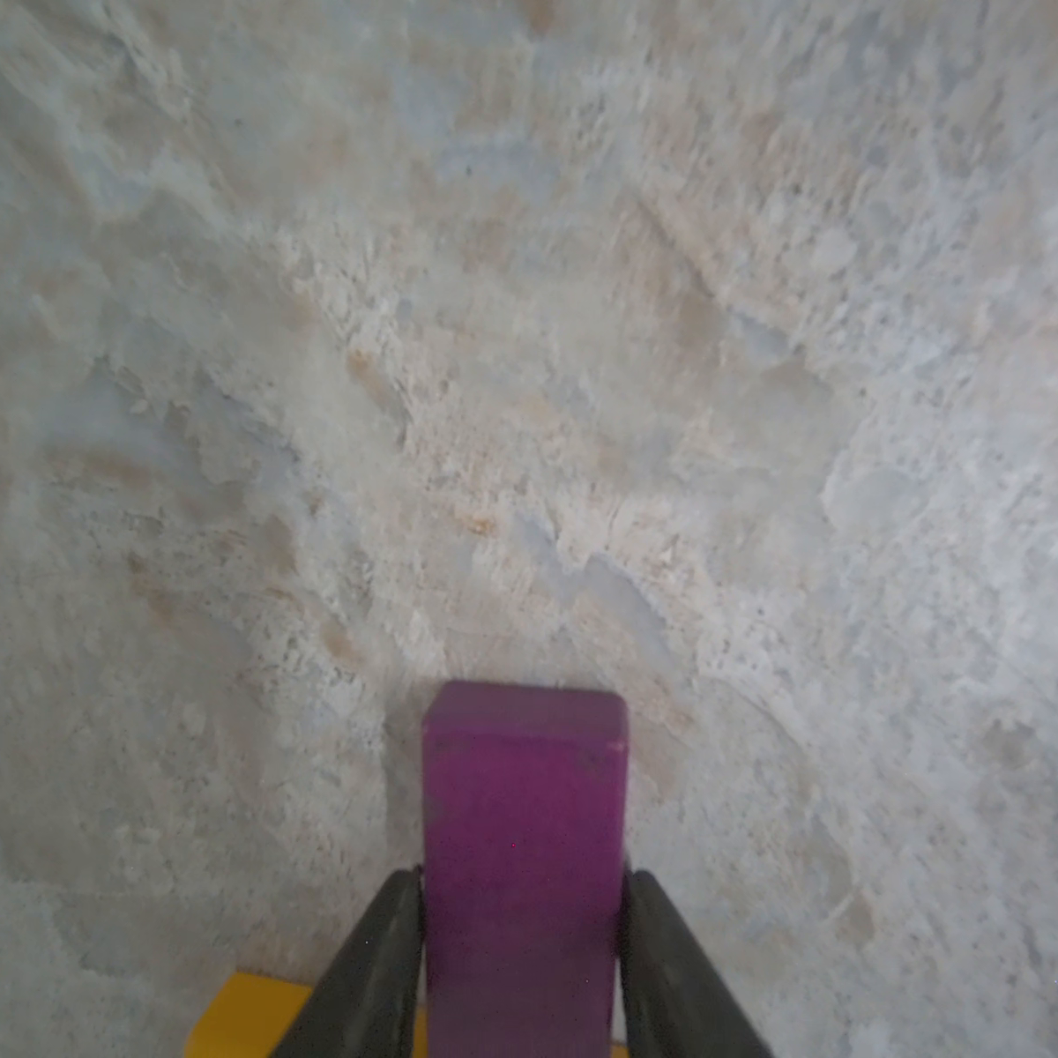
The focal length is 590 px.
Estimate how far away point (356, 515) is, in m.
0.091
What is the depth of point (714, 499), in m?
0.084
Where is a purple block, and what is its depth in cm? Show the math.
Pixel: (526, 751)
Edges: (425, 870), (622, 870)
Apparent span = 622 − 425 = 197 px
Real span ≈ 2.8 cm
Distance from the camera = focal length × real span ÷ apparent span = 590 × 2.8 ÷ 197 = 8.4 cm
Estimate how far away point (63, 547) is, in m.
0.099
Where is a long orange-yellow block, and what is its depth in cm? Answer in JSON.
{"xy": [250, 1011], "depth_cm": 10.3}
